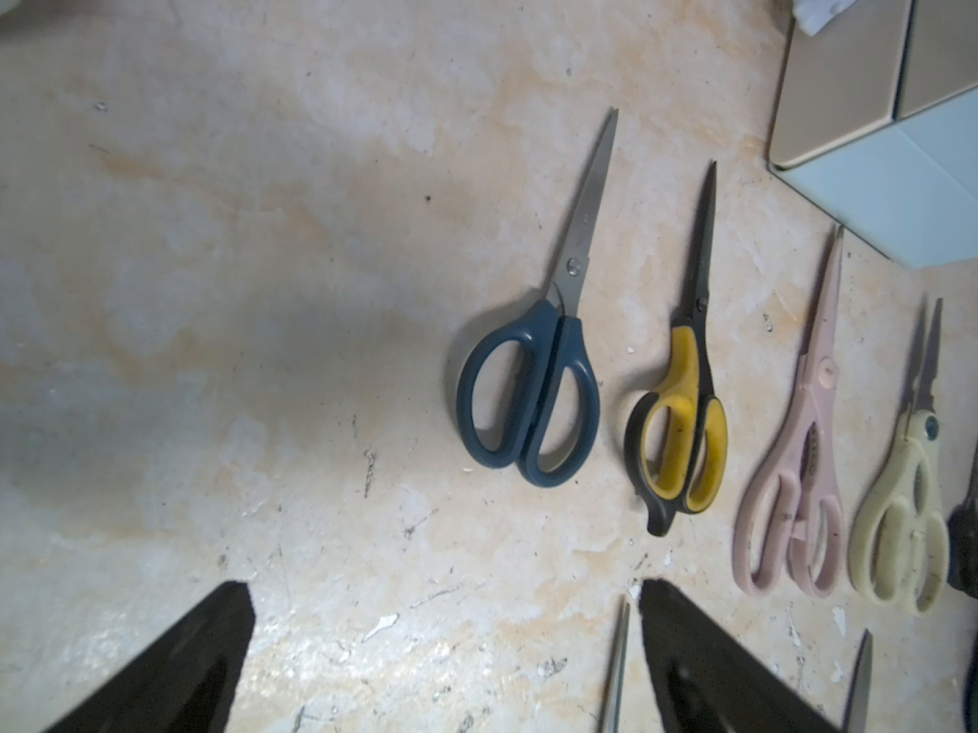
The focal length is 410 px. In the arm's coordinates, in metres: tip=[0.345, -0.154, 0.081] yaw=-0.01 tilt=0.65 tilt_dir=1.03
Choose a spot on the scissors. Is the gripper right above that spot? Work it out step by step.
Scissors: pixel (547, 331)
Going straight down, the gripper lands at: (395, 521)
Gap right in the picture ≈ 0.060 m
Gap up in the picture ≈ 0.070 m
Picture right, in the arm's axes = (cos(yaw), sin(yaw)) = (cos(-0.01), sin(-0.01)) = (1.000, -0.010)
Picture up, in the arm's axes = (-sin(yaw), cos(yaw)) = (0.010, 1.000)
Move = gap right × picture right + gap up × picture up = 0.060 × (1.000, -0.010) + 0.070 × (0.010, 1.000) = (0.061, 0.069) m
Goal = tip + move = (0.345, -0.154) + (0.061, 0.069) = (0.406, -0.085) m
Distance to move = √(0.061² + 0.069²) = 0.092 m
Lined up (within 0.02 m)? 0.092 ≥ 0.02, so no
